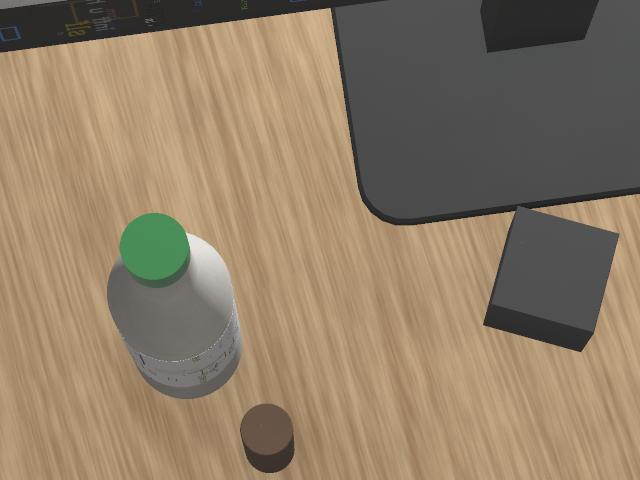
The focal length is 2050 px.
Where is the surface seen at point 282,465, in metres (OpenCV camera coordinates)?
(-0.020, 0.119, 1.086)

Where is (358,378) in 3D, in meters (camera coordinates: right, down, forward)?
(0.021, 0.075, 1.114)

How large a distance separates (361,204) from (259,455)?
0.172m

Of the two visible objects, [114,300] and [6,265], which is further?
[6,265]

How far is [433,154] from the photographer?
1.133 metres

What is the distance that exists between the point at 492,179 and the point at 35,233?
0.254 meters

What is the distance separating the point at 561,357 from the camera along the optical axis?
1117mm

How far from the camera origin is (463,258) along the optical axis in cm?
113.0

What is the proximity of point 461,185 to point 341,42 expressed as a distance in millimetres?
106

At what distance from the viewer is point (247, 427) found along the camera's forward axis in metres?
1.037

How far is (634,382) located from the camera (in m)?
1.114

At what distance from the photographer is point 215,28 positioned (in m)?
1.161

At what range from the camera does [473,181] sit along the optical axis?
113.0 cm

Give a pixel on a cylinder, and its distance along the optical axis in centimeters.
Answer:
(268, 437), 103.6 centimeters

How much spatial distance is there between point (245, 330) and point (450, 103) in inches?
6.70

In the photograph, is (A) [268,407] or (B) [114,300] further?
(A) [268,407]

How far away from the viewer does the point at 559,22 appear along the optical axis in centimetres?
111.4

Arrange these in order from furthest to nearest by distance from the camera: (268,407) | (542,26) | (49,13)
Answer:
(542,26) > (268,407) > (49,13)
